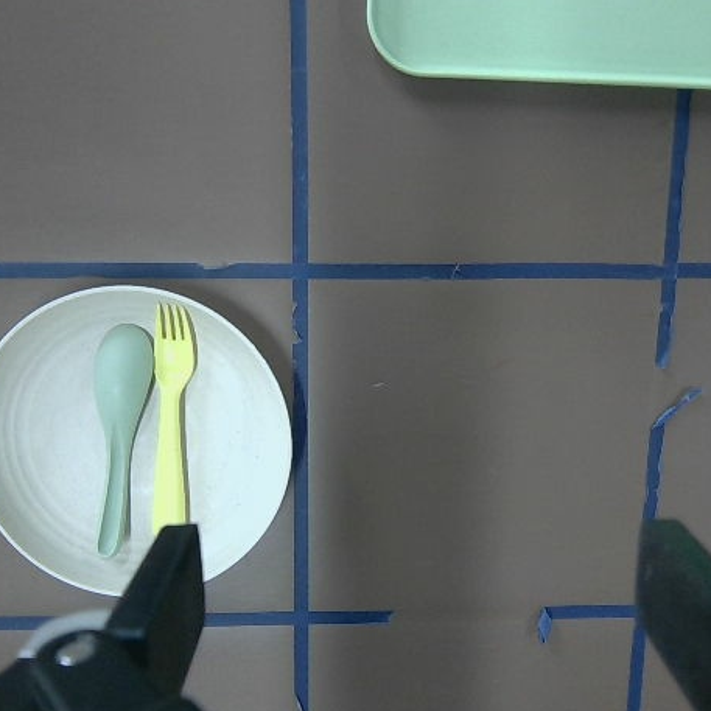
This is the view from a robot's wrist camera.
Prompt: how far left or right do the fingers have to go to be in line with the yellow fork at (170, 417)
Use inches. Round it.
Response: left by 6

Prompt: fingertips to the grey-green spoon at (117, 433) under 10 inches?
Response: No

Prompt: How far does the yellow fork at (170, 417) lie from the point of view of this shot? Use inches. Round it. Just the number.
Response: 18

